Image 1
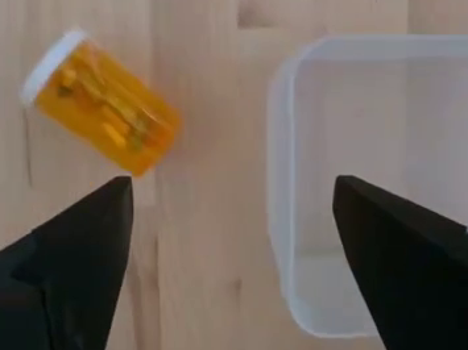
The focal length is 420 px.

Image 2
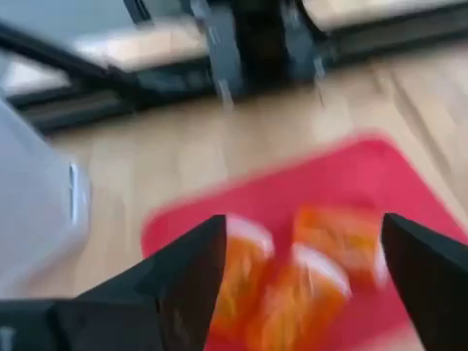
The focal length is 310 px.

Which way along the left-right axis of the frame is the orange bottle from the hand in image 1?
left
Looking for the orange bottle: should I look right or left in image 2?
right
